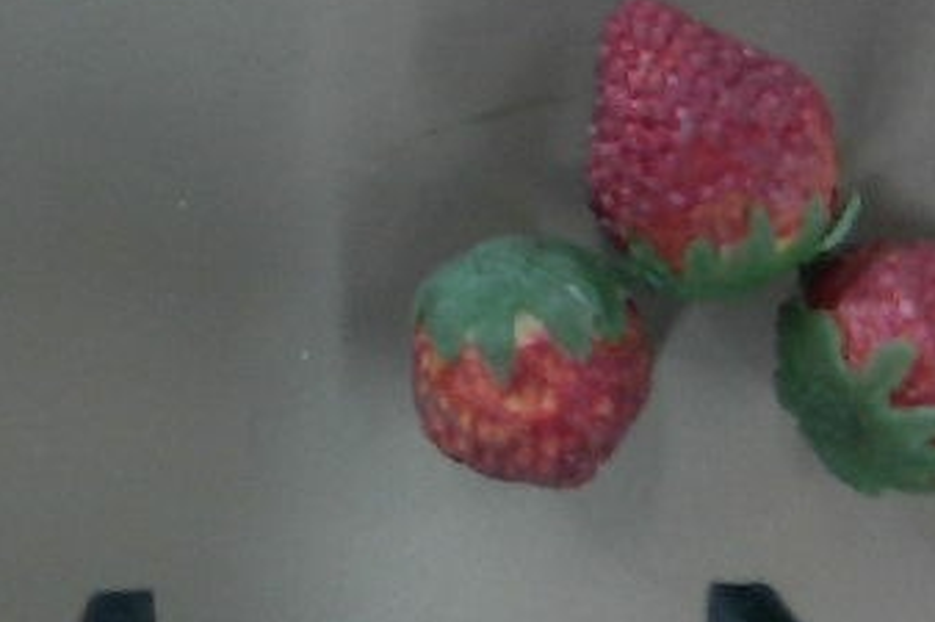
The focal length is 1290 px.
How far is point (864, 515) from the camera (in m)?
0.187
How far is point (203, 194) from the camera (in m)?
0.187
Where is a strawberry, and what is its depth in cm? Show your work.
Pixel: (914, 341)
Opposite edges: (912, 244), (912, 490)
Span in pixels = 490 − 244 = 246 px
True span ≈ 3.0 cm
Distance from the camera = focal length × true span ÷ span in pixels = 1290 × 3.0 ÷ 246 = 15.7 cm
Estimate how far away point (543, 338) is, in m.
0.158
